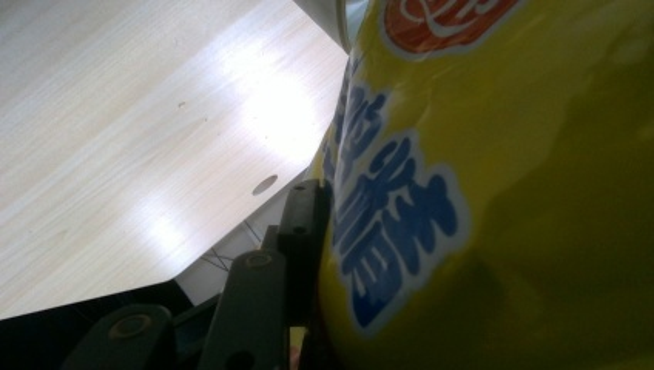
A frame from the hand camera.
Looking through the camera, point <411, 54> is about 70 millimetres away.
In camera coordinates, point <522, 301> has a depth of 50 millimetres.
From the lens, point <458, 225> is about 54 millimetres away.
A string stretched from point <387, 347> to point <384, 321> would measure 5 millimetres.
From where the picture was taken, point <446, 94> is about 62 millimetres away.
